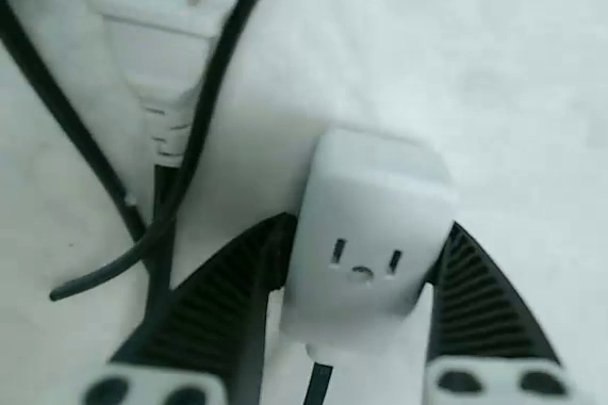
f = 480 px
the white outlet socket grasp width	3.3 centimetres.
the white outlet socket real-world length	5.7 centimetres.
